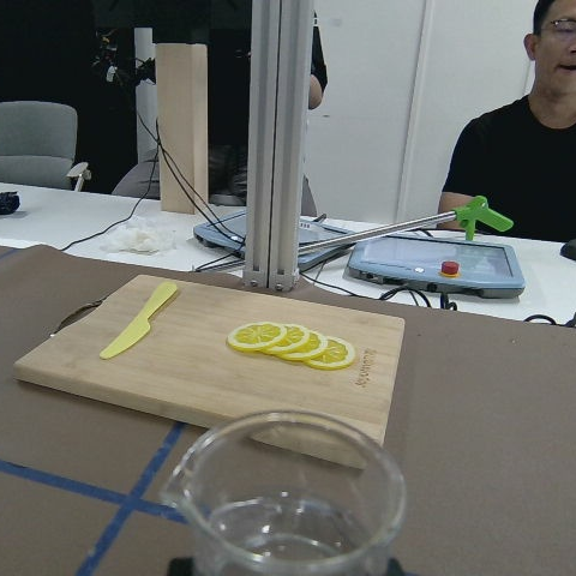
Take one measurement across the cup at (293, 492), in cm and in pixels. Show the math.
Physical size ≈ 5.2 cm
Edges: (163, 492), (406, 492)
Size in pixels = 406 − 163 = 243 px
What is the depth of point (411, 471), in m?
0.415
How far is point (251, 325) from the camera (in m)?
0.575
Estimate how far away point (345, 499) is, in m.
0.140
